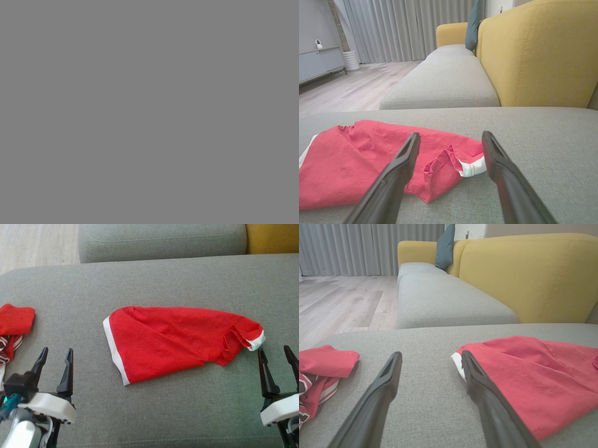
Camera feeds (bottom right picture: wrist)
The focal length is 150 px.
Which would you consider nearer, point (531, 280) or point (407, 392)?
point (407, 392)

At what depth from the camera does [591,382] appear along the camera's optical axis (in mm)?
278

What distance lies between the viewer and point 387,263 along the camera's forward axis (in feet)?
10.794

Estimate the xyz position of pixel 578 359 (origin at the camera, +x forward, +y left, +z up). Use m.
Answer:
(0.312, -0.250, -0.046)

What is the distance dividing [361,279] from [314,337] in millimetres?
2323

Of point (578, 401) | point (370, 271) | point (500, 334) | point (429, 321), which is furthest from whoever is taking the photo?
point (370, 271)

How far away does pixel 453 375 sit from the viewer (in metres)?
0.285

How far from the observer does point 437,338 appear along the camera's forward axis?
403 millimetres

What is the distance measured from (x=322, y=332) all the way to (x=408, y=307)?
88.0 centimetres

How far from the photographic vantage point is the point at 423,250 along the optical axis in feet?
8.339

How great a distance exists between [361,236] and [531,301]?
3.565 meters

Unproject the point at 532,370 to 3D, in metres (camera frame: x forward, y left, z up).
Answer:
(0.250, -0.132, -0.055)

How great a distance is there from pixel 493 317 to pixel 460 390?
0.516 metres

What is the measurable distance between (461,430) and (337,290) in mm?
2600

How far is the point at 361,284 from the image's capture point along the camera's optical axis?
96.92 inches

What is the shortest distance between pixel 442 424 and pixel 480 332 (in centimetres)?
29.7

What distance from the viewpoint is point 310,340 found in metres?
0.961

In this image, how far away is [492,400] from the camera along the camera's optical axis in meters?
0.070

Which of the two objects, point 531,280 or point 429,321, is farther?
point 531,280

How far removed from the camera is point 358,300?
1.745 meters

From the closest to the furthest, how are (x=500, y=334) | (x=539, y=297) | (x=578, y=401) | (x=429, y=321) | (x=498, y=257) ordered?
(x=578, y=401)
(x=500, y=334)
(x=429, y=321)
(x=539, y=297)
(x=498, y=257)

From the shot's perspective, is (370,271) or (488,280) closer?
(488,280)

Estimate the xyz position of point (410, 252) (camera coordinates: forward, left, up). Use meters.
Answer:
(2.529, 0.633, 1.405)
